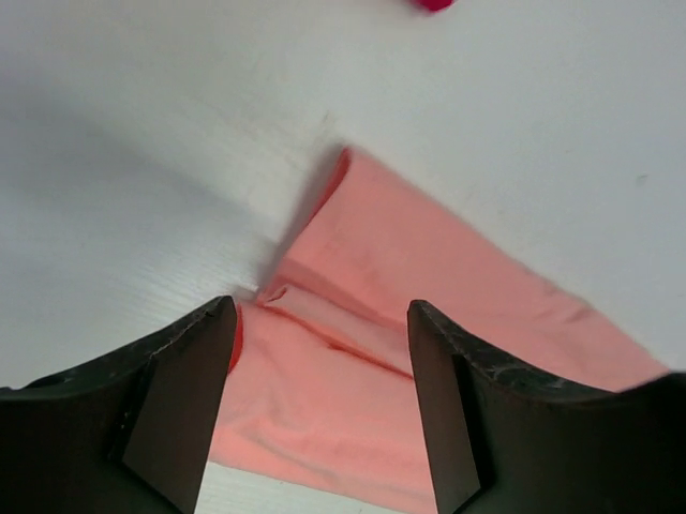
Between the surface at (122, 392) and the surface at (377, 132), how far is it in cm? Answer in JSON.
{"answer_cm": 19.4}
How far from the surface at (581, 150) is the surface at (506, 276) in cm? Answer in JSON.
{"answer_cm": 10.2}
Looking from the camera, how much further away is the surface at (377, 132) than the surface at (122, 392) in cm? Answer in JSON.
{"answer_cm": 15.8}
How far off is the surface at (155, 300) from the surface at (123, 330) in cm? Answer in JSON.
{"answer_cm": 2.3}
